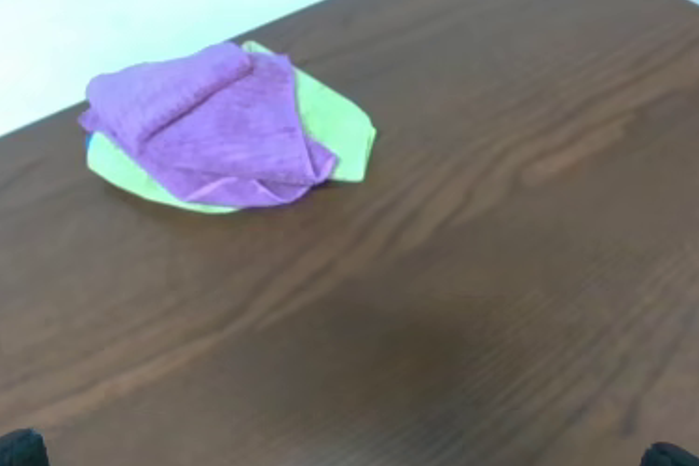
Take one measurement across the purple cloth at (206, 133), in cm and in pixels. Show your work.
Actual size ≈ 12.4 cm
Endpoints: (188, 58), (225, 206)
Apparent size = sqrt((225 - 188)^2 + (206 - 58)^2) = 153 px
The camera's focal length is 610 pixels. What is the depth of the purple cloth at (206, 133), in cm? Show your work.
Distance from the camera = focal length * actual size / apparent size = 610 * 12.4 / 153 = 49.4 cm
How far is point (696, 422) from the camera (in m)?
0.332
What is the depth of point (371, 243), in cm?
44.2
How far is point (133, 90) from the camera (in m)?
0.481
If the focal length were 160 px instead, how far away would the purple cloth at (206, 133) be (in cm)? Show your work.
Distance from the camera = focal length * actual size / apparent size = 160 * 12.4 / 153 = 13.0 cm
